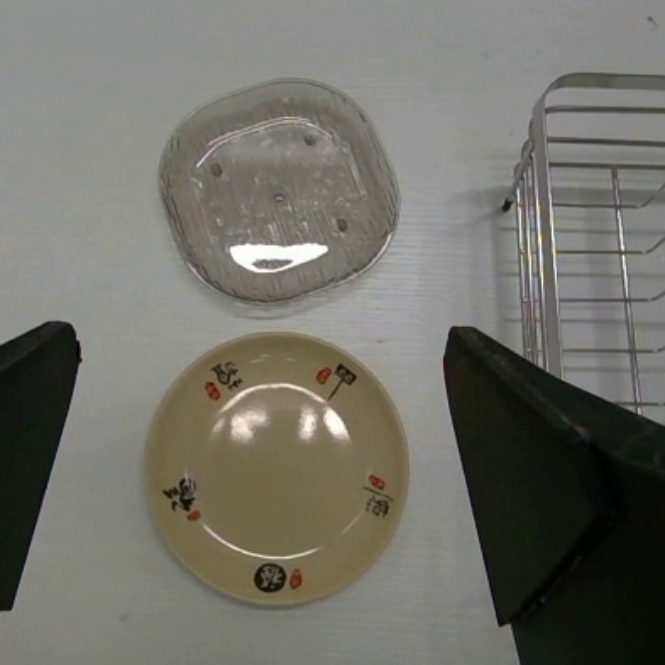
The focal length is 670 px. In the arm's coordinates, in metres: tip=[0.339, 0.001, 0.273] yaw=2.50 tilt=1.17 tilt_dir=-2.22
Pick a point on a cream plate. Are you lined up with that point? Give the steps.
Cream plate: pixel (276, 445)
Going straight down, the gripper lands at: (257, 415)
Offset right in the image: about 0.012 m
Offset up in the image: about -0.017 m
Image right, in the arm's axes = (cos(yaw), sin(yaw)) = (cos(2.50), sin(2.50)) = (-0.801, 0.598)
Image up, in the arm's axes = (-sin(yaw), cos(yaw)) = (-0.598, -0.801)
Move = offset right * image right + offset up * image up = 0.012 * (-0.801, 0.598) + (-0.017) * (-0.598, -0.801) = (0.001, 0.021) m
New position = tip + move = (0.339, 0.001) + (0.001, 0.021) = (0.340, 0.022) m
Length of the move = sqrt(0.001^2 + 0.021^2) = 0.021 m
Lined up (within 0.02 m)? 0.021 >= 0.02, so no
